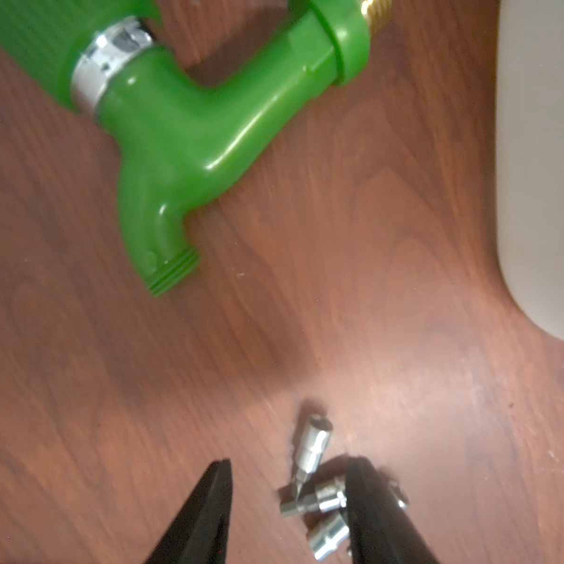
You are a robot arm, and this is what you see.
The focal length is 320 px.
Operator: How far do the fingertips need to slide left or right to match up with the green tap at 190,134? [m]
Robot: Left: 0.030 m
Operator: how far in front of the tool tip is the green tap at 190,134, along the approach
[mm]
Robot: 39 mm
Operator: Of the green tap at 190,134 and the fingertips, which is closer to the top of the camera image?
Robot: The green tap at 190,134
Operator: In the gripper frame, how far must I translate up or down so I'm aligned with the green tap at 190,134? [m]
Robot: Up: 0.084 m
